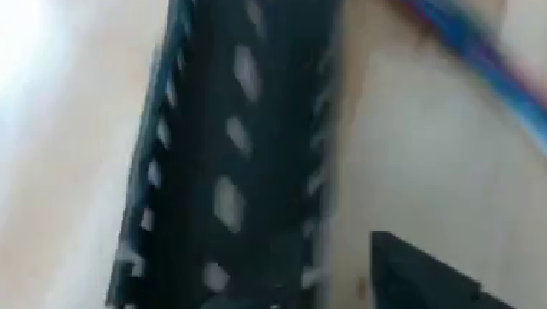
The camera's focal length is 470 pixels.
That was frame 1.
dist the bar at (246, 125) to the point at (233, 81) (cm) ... 2
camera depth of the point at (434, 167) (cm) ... 16
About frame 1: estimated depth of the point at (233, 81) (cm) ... 17
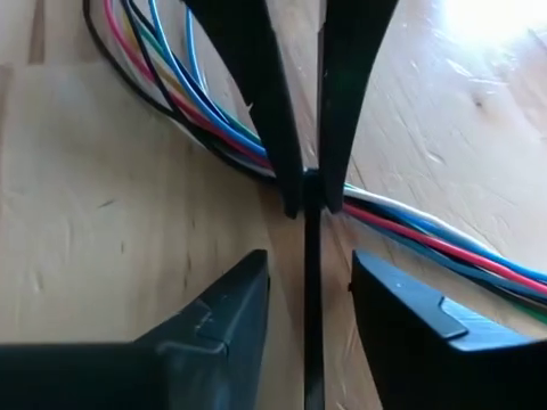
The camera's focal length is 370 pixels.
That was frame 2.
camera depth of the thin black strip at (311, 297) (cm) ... 11
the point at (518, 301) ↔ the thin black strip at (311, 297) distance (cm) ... 7
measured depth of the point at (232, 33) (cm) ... 8
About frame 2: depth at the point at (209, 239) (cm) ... 11
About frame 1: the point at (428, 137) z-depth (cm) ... 17
